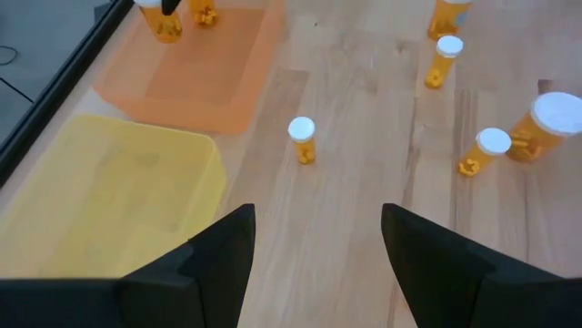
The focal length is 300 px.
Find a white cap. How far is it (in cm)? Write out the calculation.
Pixel: (302, 126)
Edges: (288, 129), (314, 129)
Size in the image = 314 - 288 = 26 px
Physical size: about 2.5 cm
Depth = focal length * physical size / size in the image = 300 * 2.5 / 26 = 28.8 cm
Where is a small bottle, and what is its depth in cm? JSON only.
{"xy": [492, 145], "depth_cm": 26.5}
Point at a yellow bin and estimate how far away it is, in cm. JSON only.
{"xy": [118, 197], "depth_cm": 35.1}
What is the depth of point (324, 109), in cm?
37.5
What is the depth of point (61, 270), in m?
0.319
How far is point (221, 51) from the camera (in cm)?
44.0
